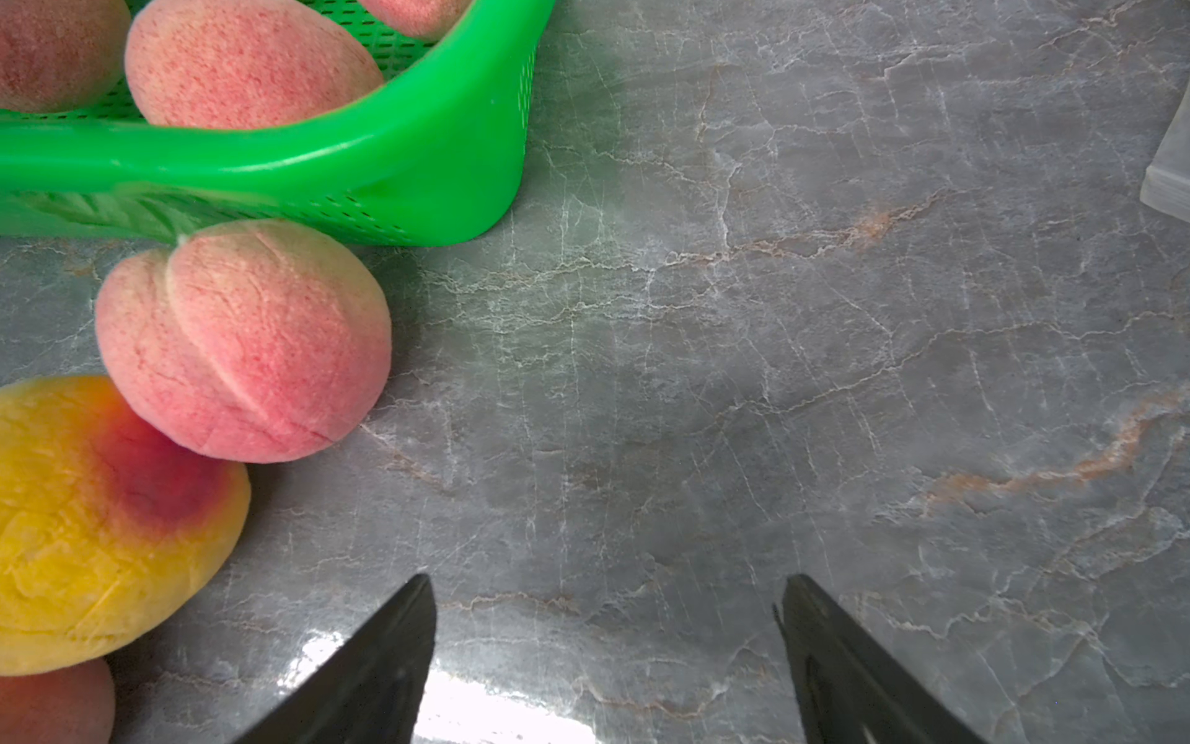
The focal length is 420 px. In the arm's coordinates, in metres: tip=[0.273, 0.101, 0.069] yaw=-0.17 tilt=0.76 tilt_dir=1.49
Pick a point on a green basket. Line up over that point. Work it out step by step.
Green basket: pixel (403, 168)
Where the gripper would land: (617, 563)
Error right in the image ≈ -0.050 m
Error up in the image ≈ 0.095 m
Image right, in the arm's axes = (cos(yaw), sin(yaw)) = (cos(-0.17), sin(-0.17)) = (0.986, -0.169)
Image up, in the arm's axes = (-sin(yaw), cos(yaw)) = (0.169, 0.986)
Move = error right * image right + error up * image up = -0.050 * (0.986, -0.169) + 0.095 * (0.169, 0.986) = (-0.033, 0.102) m
Target = tip + move = (0.273, 0.101) + (-0.033, 0.102) = (0.240, 0.203) m
Length of the move = sqrt((-0.033)^2 + 0.102^2) = 0.107 m
Already lined up (within 0.02 m)? 0.107 >= 0.02, so no
